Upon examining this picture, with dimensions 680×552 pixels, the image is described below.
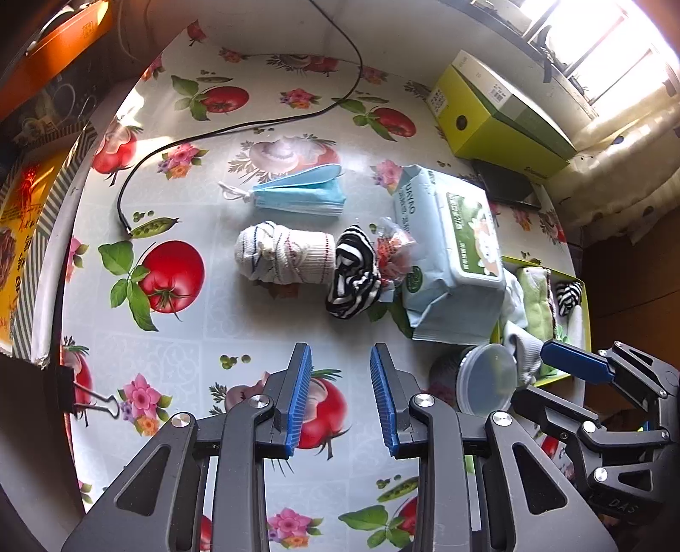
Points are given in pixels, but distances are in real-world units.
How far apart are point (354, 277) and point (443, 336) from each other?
0.10 meters

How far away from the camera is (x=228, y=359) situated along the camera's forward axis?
0.645ft

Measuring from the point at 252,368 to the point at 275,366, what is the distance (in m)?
0.02

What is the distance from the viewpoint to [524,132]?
10.50 inches

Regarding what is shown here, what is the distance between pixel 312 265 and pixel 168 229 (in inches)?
5.81

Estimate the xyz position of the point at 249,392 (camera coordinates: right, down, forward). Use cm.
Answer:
(-7.3, 8.8, 19.3)

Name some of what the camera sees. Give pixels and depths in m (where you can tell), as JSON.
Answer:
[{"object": "crinkly pink packet", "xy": [393, 254], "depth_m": 0.214}, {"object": "folded blue face mask", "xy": [300, 192], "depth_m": 0.222}, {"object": "black-and-white striped sock", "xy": [354, 278], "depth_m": 0.206}, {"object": "black cable", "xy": [238, 127]}, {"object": "white rolled sock", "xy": [283, 254], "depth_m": 0.189}]

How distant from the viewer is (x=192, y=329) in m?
0.19

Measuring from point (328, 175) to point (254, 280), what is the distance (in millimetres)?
117

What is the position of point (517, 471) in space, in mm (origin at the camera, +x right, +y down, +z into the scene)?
(47, 49, 43)

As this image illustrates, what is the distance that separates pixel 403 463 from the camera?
8.06 inches

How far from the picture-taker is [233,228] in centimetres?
22.5

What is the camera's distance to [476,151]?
1.069 feet

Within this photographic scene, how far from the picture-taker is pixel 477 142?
30.6 centimetres

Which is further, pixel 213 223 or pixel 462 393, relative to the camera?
pixel 213 223

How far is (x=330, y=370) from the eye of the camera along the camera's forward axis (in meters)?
0.21

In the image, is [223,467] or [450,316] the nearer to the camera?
[223,467]

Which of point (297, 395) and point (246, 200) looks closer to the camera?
point (297, 395)
